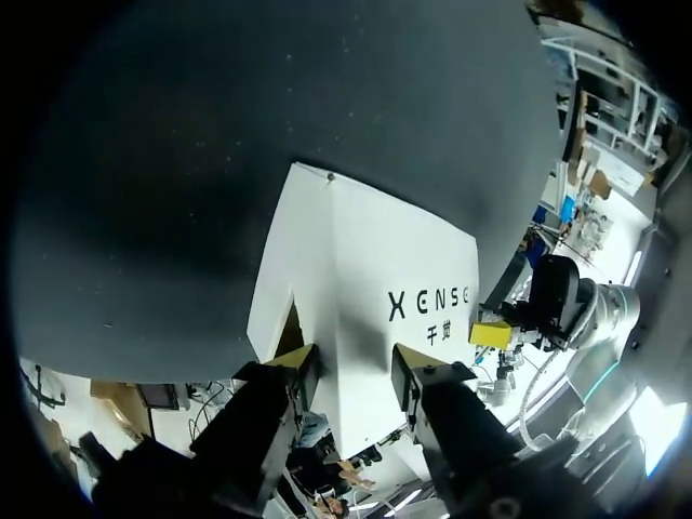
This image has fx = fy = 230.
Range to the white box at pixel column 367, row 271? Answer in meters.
0.109 m
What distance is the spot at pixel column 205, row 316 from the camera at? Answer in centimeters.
13.7 cm
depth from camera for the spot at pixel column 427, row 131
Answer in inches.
6.3 in
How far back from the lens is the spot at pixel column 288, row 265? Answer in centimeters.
12.0 cm
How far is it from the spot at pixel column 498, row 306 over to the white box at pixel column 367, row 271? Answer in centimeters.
112.6 cm
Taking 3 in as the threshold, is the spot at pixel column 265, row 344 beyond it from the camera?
Yes
